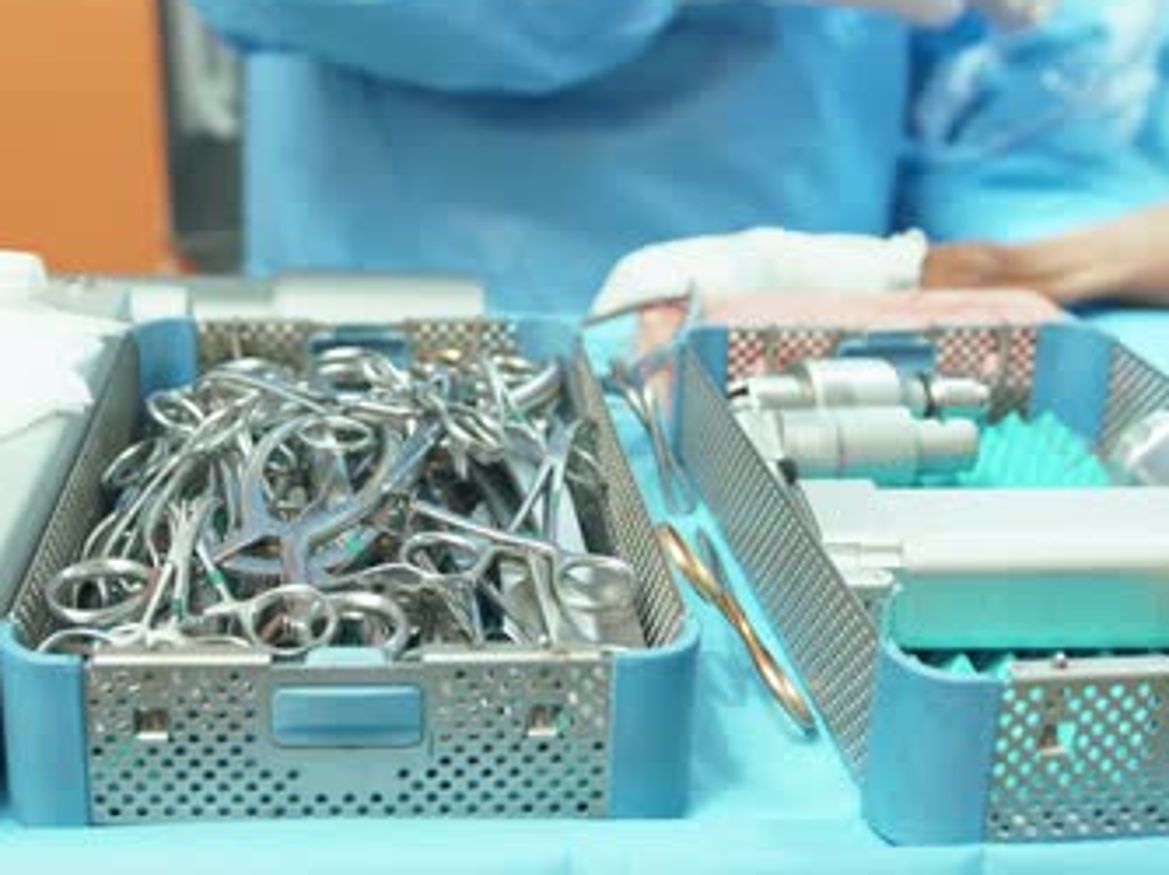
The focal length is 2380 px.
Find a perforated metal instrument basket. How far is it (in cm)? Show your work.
Position in the image: (260, 701)
Edges: (1, 666), (694, 666)
Apparent size = 694 - 1 = 693 px
True size ≈ 24.2 cm
Depth = focal length · true size / apparent size = 2380 · 24.2 / 693 = 83.1 cm
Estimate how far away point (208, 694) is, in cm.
82.1
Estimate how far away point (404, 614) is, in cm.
86.9
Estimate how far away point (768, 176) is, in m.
1.501
